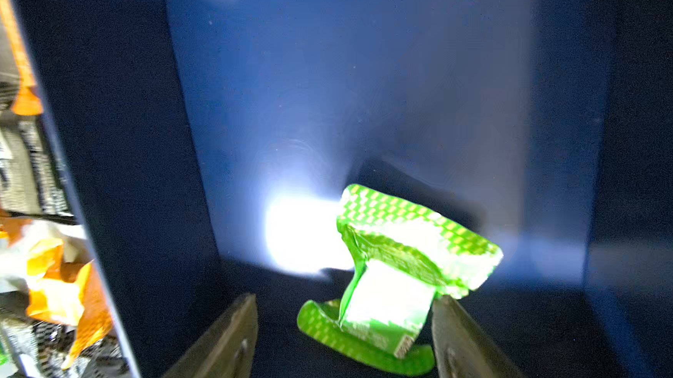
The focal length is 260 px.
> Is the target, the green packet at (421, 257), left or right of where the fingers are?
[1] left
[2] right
[2] right
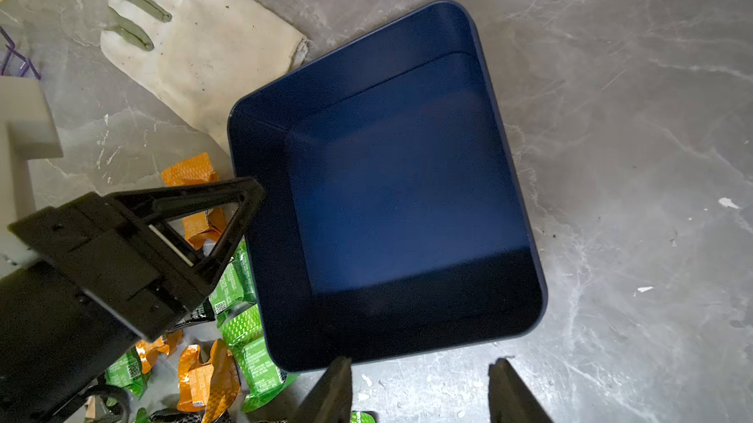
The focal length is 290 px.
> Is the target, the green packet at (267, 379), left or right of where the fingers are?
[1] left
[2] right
[1] left
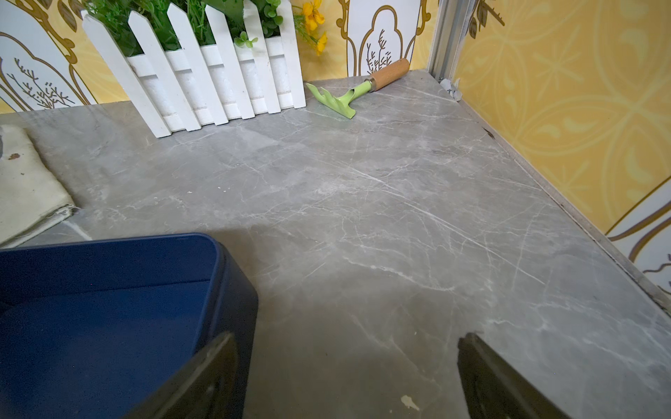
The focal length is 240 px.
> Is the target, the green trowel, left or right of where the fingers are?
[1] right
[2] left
[1] right
